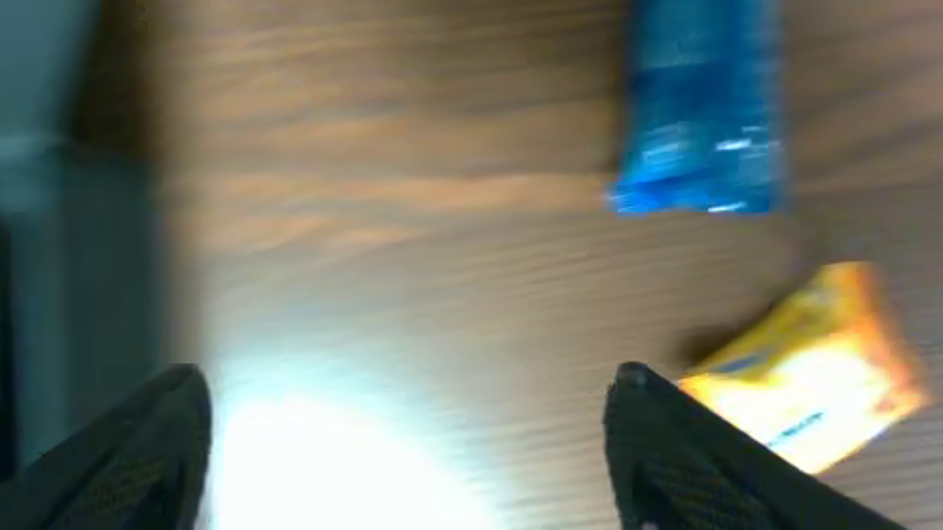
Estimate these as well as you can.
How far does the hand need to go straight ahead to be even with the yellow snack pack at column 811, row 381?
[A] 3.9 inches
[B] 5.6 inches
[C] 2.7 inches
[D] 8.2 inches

A

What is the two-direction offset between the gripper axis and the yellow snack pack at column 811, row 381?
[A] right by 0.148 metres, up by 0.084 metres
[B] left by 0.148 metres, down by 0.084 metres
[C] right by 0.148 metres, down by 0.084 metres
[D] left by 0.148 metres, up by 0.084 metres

C

